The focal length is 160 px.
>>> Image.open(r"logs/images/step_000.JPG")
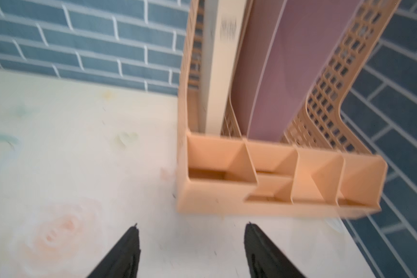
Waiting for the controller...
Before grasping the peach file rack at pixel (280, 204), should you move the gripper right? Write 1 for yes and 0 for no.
1
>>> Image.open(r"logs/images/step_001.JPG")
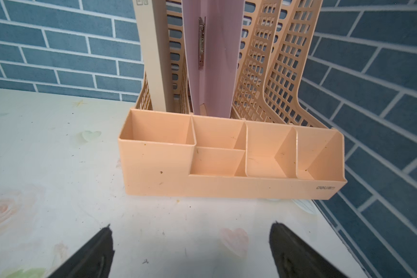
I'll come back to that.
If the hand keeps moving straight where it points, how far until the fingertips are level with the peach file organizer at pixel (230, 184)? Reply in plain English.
11.1 cm forward.
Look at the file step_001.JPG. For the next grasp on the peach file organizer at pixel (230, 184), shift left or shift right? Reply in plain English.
Right, judging by the image.
